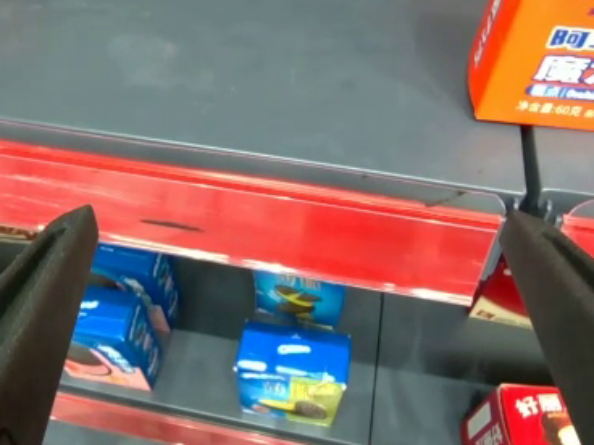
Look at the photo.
In terms of distance from the camera, does point column 34, row 402 exceed point column 531, row 54?
No

Which is further off, point column 344, row 202 or point column 367, row 44?
point column 367, row 44

Is the distance from the camera to point column 359, row 308 greater than the distance to point column 171, row 131?
Yes

dist point column 373, row 155 to point column 367, row 44? Answer in inches. Leave out the unit.
2.8

What is the depth value of point column 373, row 155? Answer in inches. Leave out the unit.
8.2

Tell me how far it is between point column 359, row 308 and point column 171, row 131. Answer in inches. Leave out the unit.
17.7

Measure how far point column 34, row 402 and point column 531, row 54 are from each other. Answer in inches. Leave out the unit.
7.4

